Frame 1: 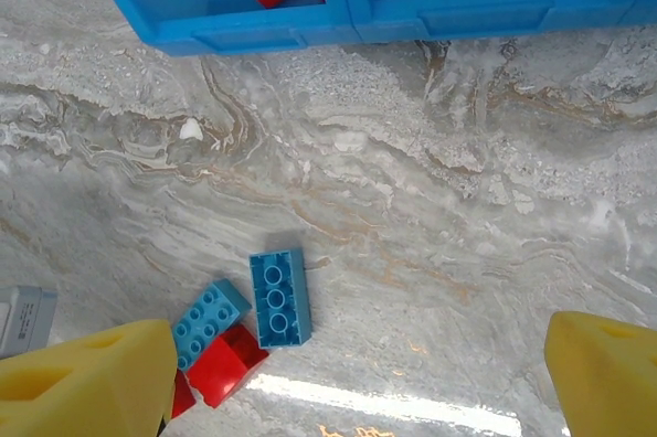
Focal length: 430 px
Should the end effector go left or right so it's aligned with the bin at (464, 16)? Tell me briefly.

Right!

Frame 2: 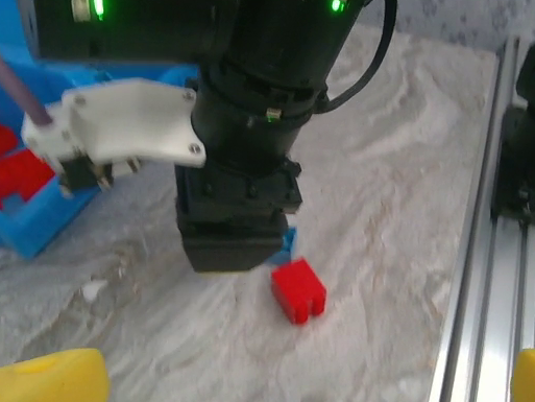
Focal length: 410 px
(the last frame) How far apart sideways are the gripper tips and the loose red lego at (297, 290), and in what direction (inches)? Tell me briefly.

0.3 inches left.

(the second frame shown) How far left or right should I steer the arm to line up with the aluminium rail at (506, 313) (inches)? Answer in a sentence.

My estimate is 6.8 inches right.

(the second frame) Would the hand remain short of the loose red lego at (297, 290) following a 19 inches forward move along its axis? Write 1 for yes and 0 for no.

0

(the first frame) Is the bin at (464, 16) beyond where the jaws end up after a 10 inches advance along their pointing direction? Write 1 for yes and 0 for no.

0

